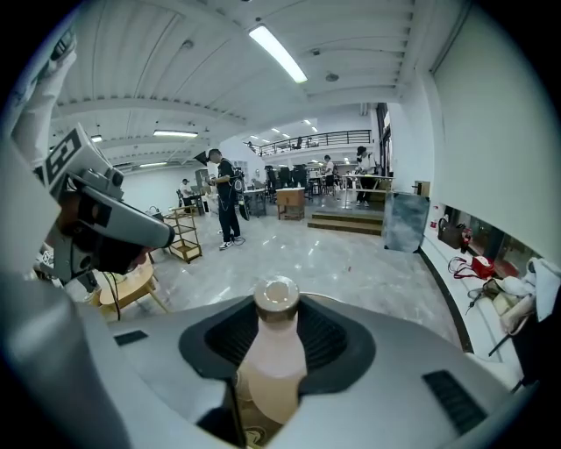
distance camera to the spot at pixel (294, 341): 0.56 m.
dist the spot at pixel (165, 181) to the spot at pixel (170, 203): 0.88 m.
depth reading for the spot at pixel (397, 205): 1.36 m.
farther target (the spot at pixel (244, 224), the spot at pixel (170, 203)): The spot at pixel (170, 203).
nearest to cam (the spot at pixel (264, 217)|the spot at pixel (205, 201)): The spot at pixel (264, 217).
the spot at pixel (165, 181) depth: 4.11 m.
